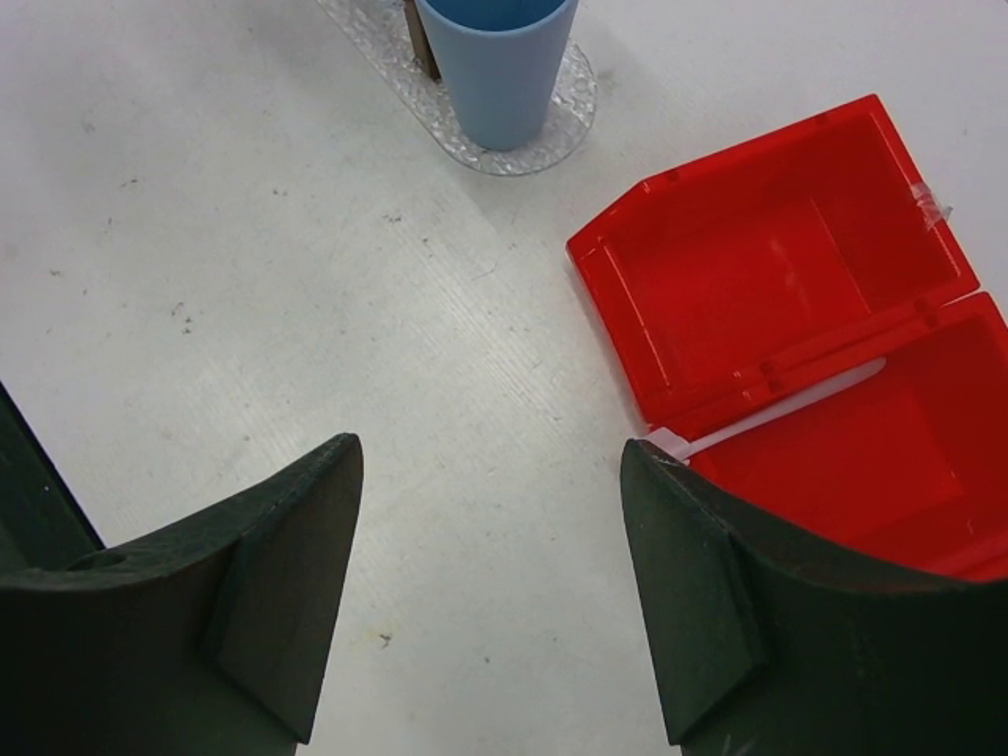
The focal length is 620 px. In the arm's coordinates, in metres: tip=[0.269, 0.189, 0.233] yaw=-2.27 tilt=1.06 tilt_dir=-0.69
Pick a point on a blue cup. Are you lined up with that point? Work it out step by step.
Blue cup: pixel (498, 48)
Where the gripper would land, going straight down: (499, 478)
Gap right in the picture ≈ -0.001 m
Gap up in the picture ≈ 0.197 m
Picture right, in the arm's axes = (cos(yaw), sin(yaw)) = (cos(-2.27), sin(-2.27)) = (-0.644, -0.765)
Picture up, in the arm's axes = (-sin(yaw), cos(yaw)) = (0.765, -0.644)
Move = gap right × picture right + gap up × picture up = -0.001 × (-0.644, -0.765) + 0.197 × (0.765, -0.644) = (0.151, -0.126) m
Goal = tip + move = (0.269, 0.189) + (0.151, -0.126) = (0.420, 0.063) m
Distance to move = √(0.151² + (-0.126)²) = 0.197 m
Lined up (within 0.02 m)? 0.197 ≥ 0.02, so no
